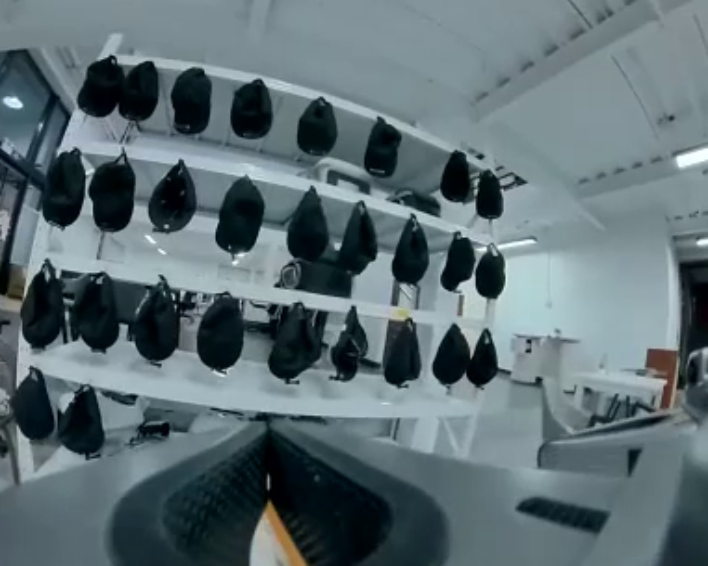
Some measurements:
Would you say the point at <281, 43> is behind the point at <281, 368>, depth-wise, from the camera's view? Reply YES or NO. YES
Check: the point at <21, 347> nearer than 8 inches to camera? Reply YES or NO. NO
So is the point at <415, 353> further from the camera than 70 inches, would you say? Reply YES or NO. NO
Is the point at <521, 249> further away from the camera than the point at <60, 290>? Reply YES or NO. YES
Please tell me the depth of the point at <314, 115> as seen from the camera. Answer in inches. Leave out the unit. 38.4
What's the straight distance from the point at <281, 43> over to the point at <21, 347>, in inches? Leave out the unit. 89.6
